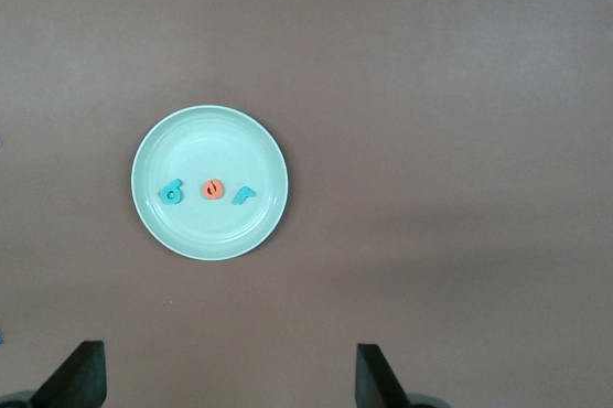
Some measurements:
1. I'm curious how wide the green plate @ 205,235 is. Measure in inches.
7.9 inches.
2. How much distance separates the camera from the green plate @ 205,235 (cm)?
57.3 centimeters.
